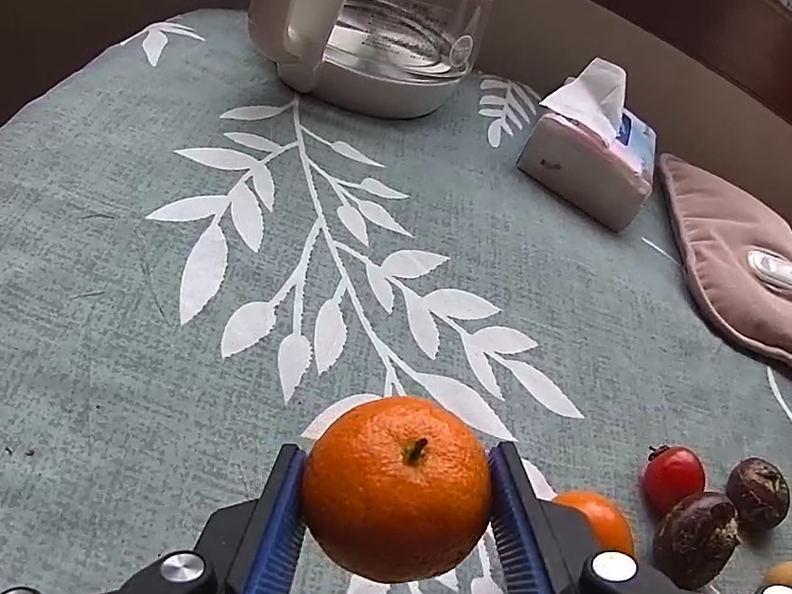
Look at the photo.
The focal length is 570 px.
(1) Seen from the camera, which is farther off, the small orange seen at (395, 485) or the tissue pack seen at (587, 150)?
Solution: the tissue pack
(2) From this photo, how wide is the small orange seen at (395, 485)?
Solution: around 3.7 cm
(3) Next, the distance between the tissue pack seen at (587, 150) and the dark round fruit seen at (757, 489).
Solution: around 24.0 cm
